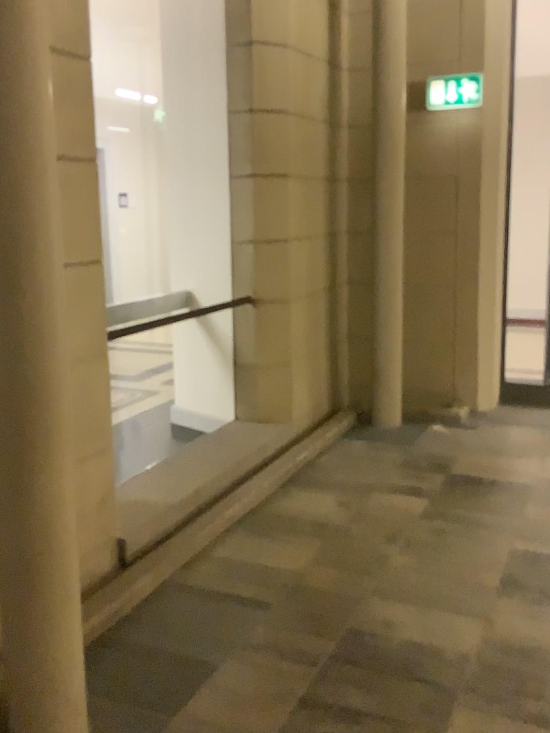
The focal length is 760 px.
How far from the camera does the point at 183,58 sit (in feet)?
15.8

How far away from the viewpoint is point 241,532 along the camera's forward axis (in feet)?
11.8

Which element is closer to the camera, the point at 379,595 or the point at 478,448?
the point at 379,595

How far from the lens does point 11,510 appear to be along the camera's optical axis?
6.85 ft

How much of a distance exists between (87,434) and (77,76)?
1.42 meters

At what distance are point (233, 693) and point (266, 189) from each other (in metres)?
3.12

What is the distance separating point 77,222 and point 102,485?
1186 millimetres

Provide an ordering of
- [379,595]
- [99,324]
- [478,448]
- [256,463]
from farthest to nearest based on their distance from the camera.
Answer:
[478,448] → [256,463] → [99,324] → [379,595]

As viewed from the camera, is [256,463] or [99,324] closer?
[99,324]

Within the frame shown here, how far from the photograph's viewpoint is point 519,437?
4883 millimetres

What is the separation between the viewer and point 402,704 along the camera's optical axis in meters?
2.39

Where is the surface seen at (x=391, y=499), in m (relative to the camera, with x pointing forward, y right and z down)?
(3.95, 0.59, 0.68)

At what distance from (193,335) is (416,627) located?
8.36 ft

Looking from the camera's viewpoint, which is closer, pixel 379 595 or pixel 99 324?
pixel 379 595

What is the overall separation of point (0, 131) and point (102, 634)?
5.89 feet

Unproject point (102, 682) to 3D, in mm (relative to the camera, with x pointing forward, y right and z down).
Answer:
(2537, -555, 1015)

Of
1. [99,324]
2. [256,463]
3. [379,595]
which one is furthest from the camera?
[256,463]

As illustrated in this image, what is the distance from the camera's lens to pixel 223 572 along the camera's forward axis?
127 inches

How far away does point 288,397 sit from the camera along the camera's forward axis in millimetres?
4987

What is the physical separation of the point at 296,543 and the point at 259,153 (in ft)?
8.01

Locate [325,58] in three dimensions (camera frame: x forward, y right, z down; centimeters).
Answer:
(486, 33, -201)

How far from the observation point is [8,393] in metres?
2.03

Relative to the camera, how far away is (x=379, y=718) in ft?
7.61
